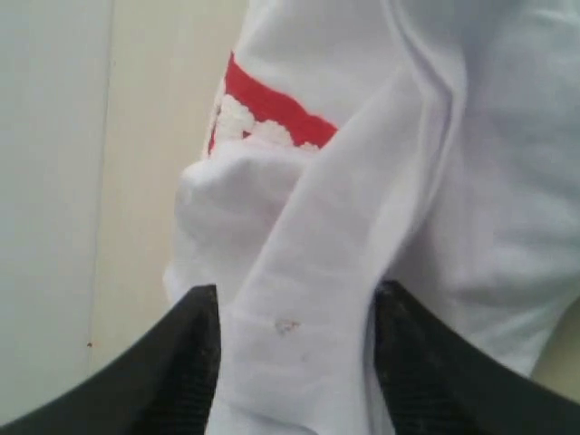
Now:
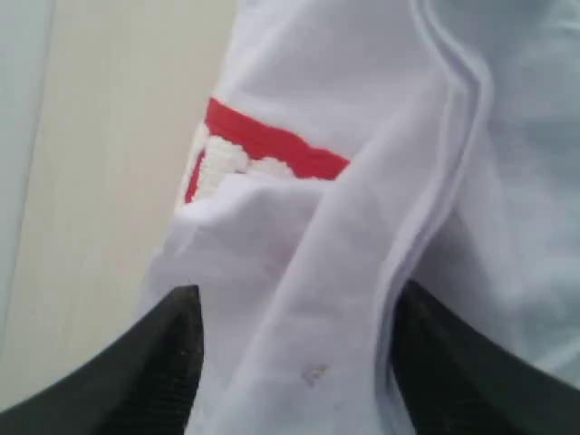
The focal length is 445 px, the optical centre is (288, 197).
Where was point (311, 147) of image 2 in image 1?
[307, 112]
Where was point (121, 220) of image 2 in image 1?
[176, 154]
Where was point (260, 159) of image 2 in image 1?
[263, 121]
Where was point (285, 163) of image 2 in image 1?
[283, 127]
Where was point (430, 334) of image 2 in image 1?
on the gripper
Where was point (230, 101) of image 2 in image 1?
[242, 62]
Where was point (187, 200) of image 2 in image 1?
[208, 151]
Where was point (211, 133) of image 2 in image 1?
[226, 91]
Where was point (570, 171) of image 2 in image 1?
[530, 166]
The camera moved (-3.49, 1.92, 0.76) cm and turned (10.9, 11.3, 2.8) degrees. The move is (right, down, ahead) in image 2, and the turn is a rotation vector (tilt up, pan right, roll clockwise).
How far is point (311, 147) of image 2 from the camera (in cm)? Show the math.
Match in image 1: (307, 112)
Lens distortion: small
Without the rotation = (307, 112) rotated by (-10.9, -11.3, -2.8) degrees = (217, 199)
Shift in x = 217 - 311 = -94 px
Pixels from centre = 217 - 288 = -71 px
Depth = (focal length · move right - pixels from centre · move ahead) / shift = (445 · (-3.49) - (-71) · 0.76) / (-94) = (-1553.05 - (-53.96)) / (-94) = -1499.09 / (-94) = 15.9 cm
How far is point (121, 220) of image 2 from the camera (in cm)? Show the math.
Match in image 1: (176, 154)
Lens distortion: small
Without the rotation = (176, 154) rotated by (-10.9, -11.3, -2.8) degrees = (76, 247)
Shift in x = 76 - 121 = -45 px
Pixels from centre = 76 - 288 = -212 px
Depth = (focal length · move right - pixels from centre · move ahead) / shift = (445 · (-3.49) - (-212) · 0.76) / (-45) = (-1553.05 - (-161.12)) / (-45) = -1391.93 / (-45) = 30.9 cm
